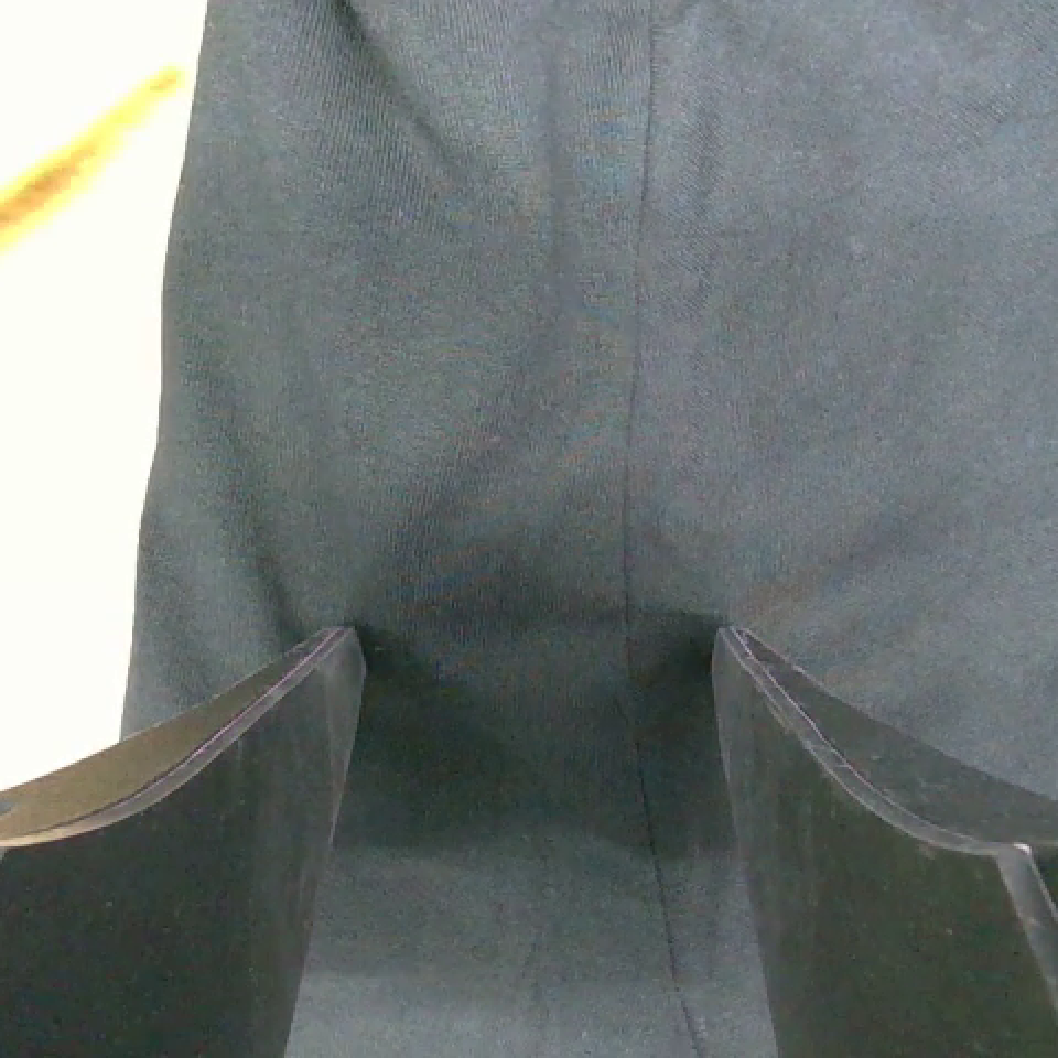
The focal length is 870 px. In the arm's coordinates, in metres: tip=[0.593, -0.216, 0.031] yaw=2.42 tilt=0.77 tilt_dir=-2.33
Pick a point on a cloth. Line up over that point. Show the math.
Cloth: at (611, 329)
Going straight down, the gripper lands at: (533, 647)
Gap right in the picture ≈ 0.013 m
Gap up in the picture ≈ 0.054 m
Picture right, in the arm's axes = (cos(yaw), sin(yaw)) = (cos(2.42), sin(2.42)) = (-0.751, 0.661)
Picture up, in the arm's axes = (-sin(yaw), cos(yaw)) = (-0.661, -0.751)
Move = gap right × picture right + gap up × picture up = 0.013 × (-0.751, 0.661) + 0.054 × (-0.661, -0.751) = (-0.045, -0.032) m
New position = tip + move = (0.593, -0.216) + (-0.045, -0.032) = (0.548, -0.248) m
Distance to move = √((-0.045)² + (-0.032)²) = 0.055 m
Already lined up (within 0.02 m)? 0.055 ≥ 0.02, so no
